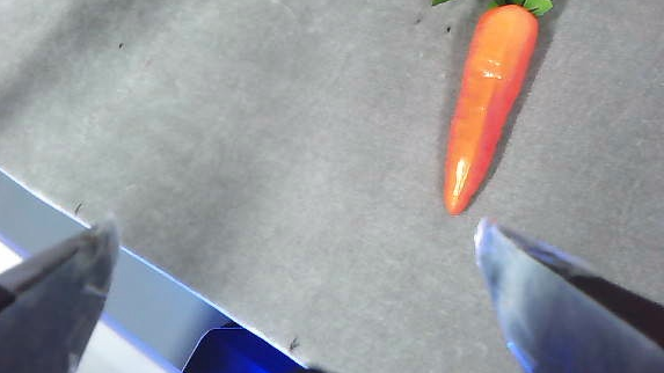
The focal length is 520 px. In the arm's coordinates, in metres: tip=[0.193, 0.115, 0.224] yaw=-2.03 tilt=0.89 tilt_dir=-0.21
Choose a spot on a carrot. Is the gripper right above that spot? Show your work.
Carrot: pixel (505, 35)
Where the gripper would land: (401, 335)
Offset right in the picture ≈ 0.085 m
Offset up in the picture ≈ 0.174 m
Picture right, in the arm's axes = (cos(yaw), sin(yaw)) = (cos(-2.03), sin(-2.03)) = (-0.443, -0.896)
Picture up, in the arm's axes = (-sin(yaw), cos(yaw)) = (0.896, -0.443)
Move = offset right × picture right + offset up × picture up = 0.085 × (-0.443, -0.896) + 0.174 × (0.896, -0.443) = (0.118, -0.153) m
Target = tip + move = (0.193, 0.115) + (0.118, -0.153) = (0.311, -0.038) m
Length of the move = √(0.118² + (-0.153)²) = 0.193 m
Lined up (within 0.02 m)? 0.193 ≥ 0.02, so no
